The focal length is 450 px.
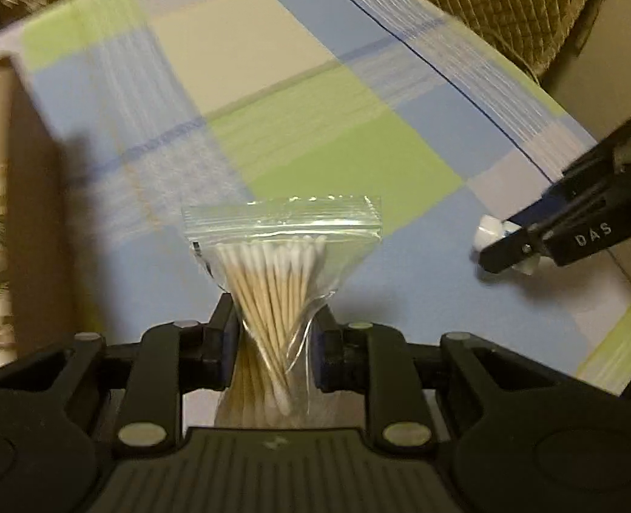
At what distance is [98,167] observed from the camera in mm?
337

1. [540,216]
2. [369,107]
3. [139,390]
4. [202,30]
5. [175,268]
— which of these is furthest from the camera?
[202,30]

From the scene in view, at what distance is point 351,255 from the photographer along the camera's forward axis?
16.2 centimetres

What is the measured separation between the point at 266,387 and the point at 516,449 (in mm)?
94

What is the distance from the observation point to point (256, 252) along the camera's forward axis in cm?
15.4

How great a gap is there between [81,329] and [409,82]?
0.348 m

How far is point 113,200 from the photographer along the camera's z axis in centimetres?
32.5

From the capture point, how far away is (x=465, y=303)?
30.4cm

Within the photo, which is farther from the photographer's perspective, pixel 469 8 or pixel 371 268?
pixel 469 8

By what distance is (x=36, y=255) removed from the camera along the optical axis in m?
0.221

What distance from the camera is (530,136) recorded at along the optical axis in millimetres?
377

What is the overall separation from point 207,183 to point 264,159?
0.049 m

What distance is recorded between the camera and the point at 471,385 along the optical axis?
0.267ft

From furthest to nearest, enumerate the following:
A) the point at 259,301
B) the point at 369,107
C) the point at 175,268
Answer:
the point at 369,107 > the point at 175,268 > the point at 259,301

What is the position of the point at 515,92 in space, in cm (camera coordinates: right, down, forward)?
(20.4, -15.6, 40.2)

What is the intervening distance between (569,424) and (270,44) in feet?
1.415

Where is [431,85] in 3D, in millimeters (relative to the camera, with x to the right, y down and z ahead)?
(112, -158, 398)

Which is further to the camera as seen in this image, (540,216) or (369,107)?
(369,107)

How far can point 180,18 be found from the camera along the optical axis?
0.426 metres

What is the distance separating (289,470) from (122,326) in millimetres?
258

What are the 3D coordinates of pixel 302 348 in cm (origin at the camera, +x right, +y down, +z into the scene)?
(-0.4, 2.9, 14.1)

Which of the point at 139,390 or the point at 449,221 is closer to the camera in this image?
the point at 139,390
